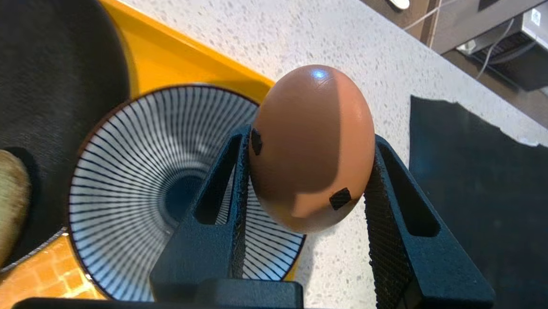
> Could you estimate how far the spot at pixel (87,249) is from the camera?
Approximately 13.4 cm.
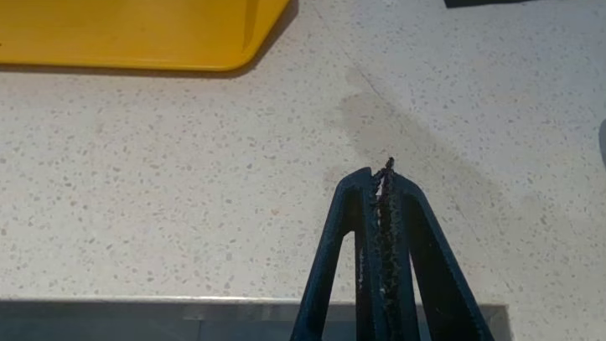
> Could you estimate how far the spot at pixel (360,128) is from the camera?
Approximately 39.7 cm.
